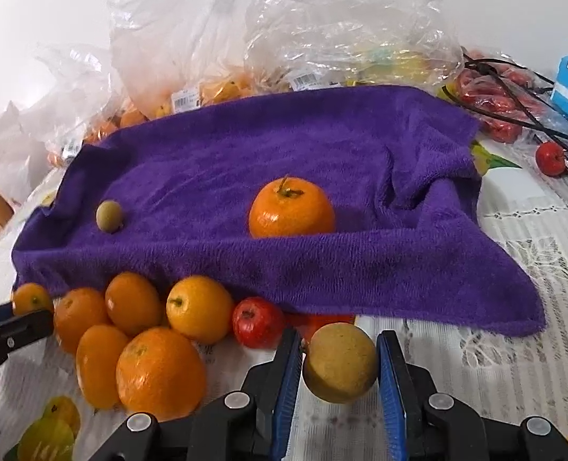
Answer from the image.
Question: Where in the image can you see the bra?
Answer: I can't spot any bra.

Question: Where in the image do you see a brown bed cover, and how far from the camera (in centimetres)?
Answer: This image doesn't seem to have a brown bed cover in it.

Question: Point to a yellow-brown round fruit, then give the depth in centimetres.
Answer: (341, 361), 9.9 centimeters

Question: Give me the depth of the towel at (213, 188). Use a full sentence.
Answer: Looking through the camera, the towel at (213, 188) is about 25.0 centimeters away.

Question: At which pixel can you see a small red fruit, and how far away, in centimetres?
Answer: (258, 321), 13.5 centimeters

